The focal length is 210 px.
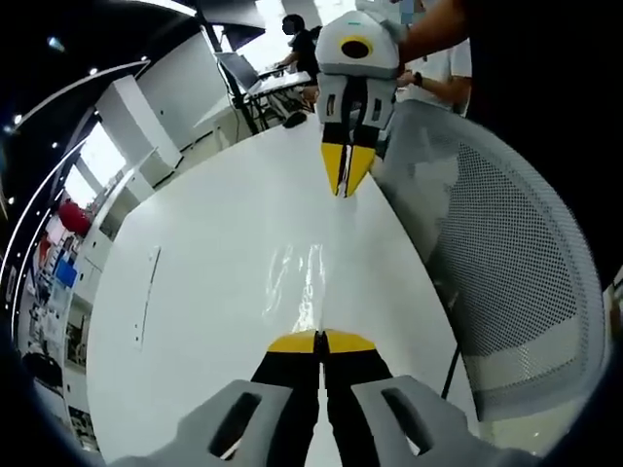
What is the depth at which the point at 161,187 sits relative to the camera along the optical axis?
2842 mm

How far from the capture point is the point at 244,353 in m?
0.242

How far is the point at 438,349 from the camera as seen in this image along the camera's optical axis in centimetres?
18.1

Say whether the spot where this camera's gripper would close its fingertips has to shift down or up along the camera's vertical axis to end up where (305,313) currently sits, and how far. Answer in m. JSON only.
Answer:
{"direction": "down", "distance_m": 0.057}

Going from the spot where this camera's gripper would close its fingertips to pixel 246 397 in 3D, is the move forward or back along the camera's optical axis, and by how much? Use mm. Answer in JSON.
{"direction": "back", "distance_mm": 75}

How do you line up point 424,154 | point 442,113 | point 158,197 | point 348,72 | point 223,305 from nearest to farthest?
point 348,72 < point 442,113 < point 424,154 < point 223,305 < point 158,197

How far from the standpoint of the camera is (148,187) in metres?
2.165

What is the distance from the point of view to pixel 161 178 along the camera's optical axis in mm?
2986

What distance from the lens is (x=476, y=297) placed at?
190 millimetres

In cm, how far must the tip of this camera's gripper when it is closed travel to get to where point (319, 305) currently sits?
14.5

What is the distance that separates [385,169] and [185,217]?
53.2 centimetres

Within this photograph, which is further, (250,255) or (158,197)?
(158,197)

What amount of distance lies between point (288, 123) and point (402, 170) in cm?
51.1

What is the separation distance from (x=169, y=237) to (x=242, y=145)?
1.408ft

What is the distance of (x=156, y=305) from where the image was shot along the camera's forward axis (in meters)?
0.341

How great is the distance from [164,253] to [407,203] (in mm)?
581

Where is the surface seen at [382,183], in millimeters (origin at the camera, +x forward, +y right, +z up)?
(364, 122, 93)

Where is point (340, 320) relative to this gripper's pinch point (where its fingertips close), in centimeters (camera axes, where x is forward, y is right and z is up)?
(11.7, 3.2, -5.9)

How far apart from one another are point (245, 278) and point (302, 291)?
0.104 m

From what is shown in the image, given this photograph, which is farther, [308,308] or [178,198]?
[178,198]

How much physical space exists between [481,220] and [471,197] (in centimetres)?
3.1

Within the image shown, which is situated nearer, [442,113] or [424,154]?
[442,113]

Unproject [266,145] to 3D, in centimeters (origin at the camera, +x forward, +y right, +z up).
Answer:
(61.7, -16.5, 28.7)

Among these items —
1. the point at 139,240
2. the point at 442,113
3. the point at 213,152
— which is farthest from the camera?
the point at 213,152

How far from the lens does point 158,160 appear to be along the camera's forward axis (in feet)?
8.853

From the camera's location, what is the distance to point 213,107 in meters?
2.109

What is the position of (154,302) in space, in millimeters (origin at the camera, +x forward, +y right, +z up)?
(347, -377, -160)
